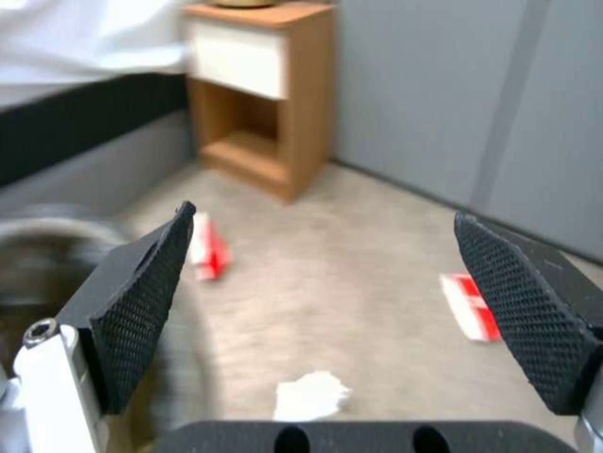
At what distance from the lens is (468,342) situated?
2.261 feet

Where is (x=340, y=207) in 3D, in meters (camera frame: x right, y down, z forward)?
(0.128, -0.056, 1.044)

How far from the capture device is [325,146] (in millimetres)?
1183

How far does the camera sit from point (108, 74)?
0.838 m

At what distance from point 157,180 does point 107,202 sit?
19.3 cm

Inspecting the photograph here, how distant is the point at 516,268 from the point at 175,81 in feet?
3.822

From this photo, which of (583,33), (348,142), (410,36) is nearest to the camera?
(583,33)

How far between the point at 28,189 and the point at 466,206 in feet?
4.133

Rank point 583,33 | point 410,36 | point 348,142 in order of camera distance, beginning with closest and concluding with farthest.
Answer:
point 583,33 < point 410,36 < point 348,142

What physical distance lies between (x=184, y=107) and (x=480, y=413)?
112.8cm

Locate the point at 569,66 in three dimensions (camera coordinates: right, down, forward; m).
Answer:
(0.663, -0.306, 0.751)

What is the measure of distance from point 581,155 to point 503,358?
1.594ft

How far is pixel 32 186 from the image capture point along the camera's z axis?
761 millimetres

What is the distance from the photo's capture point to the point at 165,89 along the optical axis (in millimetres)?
1031

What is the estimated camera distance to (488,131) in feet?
2.958

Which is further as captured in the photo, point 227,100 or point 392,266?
point 227,100

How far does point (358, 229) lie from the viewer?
961 millimetres

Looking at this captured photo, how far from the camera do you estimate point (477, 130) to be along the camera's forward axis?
3.011 feet

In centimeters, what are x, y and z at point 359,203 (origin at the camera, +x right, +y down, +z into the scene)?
(19.7, -6.8, 106.2)

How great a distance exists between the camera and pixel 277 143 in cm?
120.1

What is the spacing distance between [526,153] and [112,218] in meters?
1.269

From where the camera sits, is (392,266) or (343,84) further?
(343,84)

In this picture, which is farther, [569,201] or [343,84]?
[343,84]
